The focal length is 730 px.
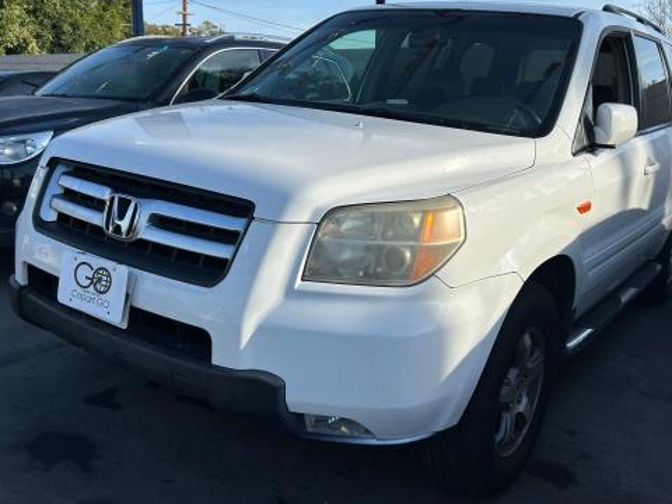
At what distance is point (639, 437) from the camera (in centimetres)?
324

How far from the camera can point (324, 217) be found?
213 cm

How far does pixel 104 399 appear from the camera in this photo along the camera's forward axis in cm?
335

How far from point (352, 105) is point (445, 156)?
2.96 ft

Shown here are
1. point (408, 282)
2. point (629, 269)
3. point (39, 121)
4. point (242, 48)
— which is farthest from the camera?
point (242, 48)

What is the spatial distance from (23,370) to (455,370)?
2384mm

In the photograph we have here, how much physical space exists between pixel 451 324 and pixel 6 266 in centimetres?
419

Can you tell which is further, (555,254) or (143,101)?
(143,101)

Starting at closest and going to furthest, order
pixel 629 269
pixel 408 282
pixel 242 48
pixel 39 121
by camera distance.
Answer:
pixel 408 282 → pixel 629 269 → pixel 39 121 → pixel 242 48

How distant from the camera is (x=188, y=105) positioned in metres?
3.42

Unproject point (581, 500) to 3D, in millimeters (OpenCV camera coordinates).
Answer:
(926, 936, 2734)

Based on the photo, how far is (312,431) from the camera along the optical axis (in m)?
2.20

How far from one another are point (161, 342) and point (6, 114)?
10.6 ft

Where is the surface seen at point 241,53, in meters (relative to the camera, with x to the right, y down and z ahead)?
(-0.79, -1.65, 6.06)

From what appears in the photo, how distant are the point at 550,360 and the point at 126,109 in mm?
3583

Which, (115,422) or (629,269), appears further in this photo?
(629,269)

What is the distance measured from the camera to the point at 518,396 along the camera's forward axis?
2.72 meters

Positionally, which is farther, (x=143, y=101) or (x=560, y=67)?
(x=143, y=101)

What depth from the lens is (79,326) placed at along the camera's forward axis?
250 cm

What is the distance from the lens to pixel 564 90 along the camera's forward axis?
9.90 feet

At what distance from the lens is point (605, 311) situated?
3583 mm

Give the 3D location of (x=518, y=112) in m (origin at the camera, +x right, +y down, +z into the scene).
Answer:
(0.77, -0.58, 3.01)

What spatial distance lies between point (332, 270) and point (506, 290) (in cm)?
61
